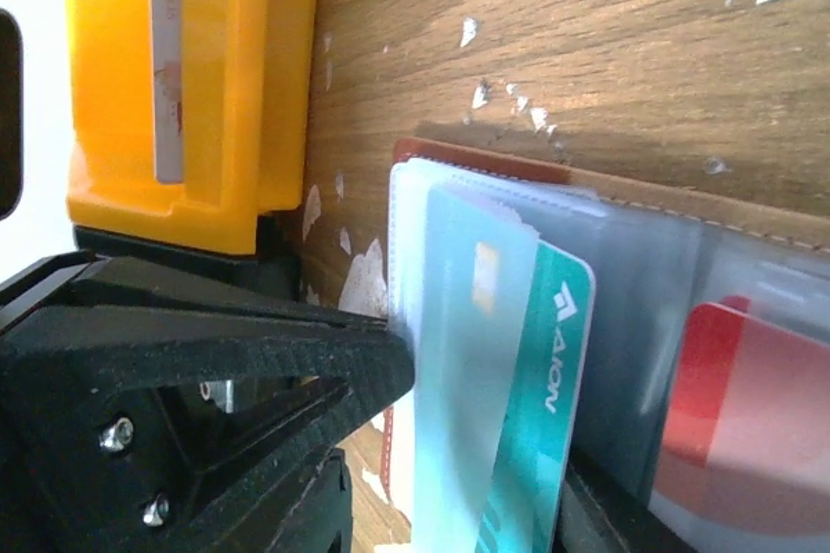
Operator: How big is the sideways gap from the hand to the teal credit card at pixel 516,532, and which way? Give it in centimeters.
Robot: Close to 1 cm right.
